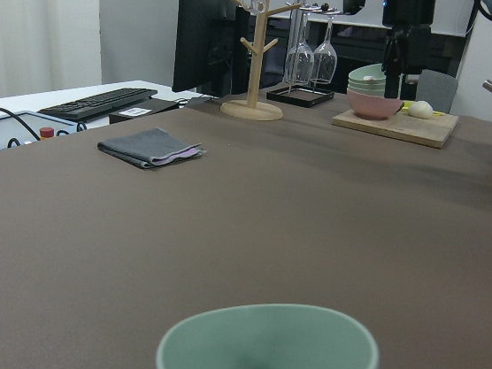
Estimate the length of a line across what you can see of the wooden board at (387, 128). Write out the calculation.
True size ≈ 24.1 cm
Edges: (344, 126), (451, 131)
Size in pixels = √((451 − 344)² + (131 − 126)²) = 107 px
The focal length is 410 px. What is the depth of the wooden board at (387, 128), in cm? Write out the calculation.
Depth = focal length × true size ÷ size in pixels = 410 × 24.1 ÷ 107 = 92.3 cm
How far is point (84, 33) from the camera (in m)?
2.306
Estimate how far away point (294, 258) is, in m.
0.413
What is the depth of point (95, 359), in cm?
27.5
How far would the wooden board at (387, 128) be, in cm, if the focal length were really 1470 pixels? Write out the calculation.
Depth = focal length × true size ÷ size in pixels = 1470 × 24.1 ÷ 107 = 331.1 cm
